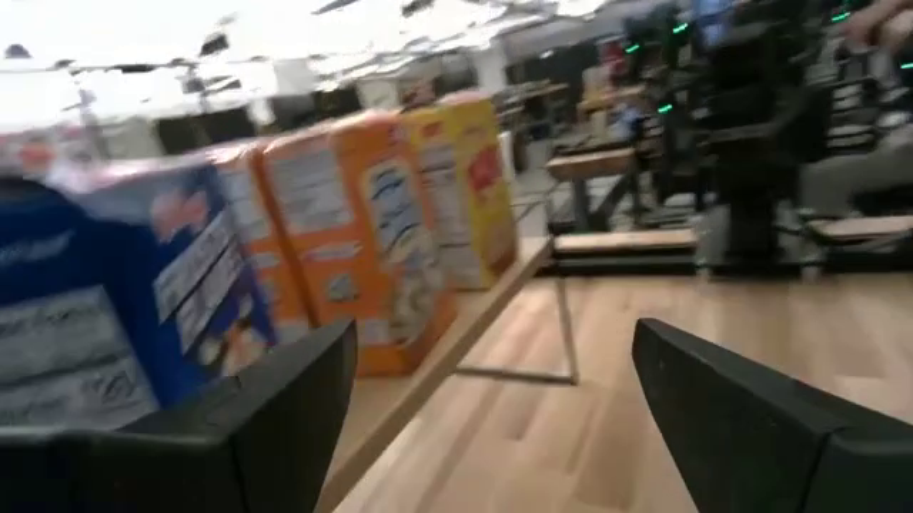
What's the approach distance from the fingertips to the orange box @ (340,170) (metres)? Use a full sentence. Projected onto the approach axis, the distance from the fingertips to the orange box @ (340,170) comes to 0.107 metres.
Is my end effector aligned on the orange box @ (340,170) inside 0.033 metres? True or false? false
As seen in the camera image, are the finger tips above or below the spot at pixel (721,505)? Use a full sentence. In the camera image, the finger tips are above the spot at pixel (721,505).
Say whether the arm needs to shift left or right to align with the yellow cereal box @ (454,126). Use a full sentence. Measured against the claw, the yellow cereal box @ (454,126) lies left.
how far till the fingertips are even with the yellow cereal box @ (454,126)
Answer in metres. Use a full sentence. Moving straight along its axis, the tool tip reaches the level of the yellow cereal box @ (454,126) after 0.200 metres.
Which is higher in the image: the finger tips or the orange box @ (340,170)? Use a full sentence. The orange box @ (340,170) is higher in the image.
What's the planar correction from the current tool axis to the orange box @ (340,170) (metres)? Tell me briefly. Shift 0.063 metres left and 0.023 metres up.
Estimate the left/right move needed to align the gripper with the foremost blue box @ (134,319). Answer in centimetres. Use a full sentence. In the left-right direction, the foremost blue box @ (134,319) is displaced from the claw by 9.8 centimetres left.
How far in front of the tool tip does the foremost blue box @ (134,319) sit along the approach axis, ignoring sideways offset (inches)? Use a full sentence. The axial distance from the jaws to the foremost blue box @ (134,319) is 0.5 inches.
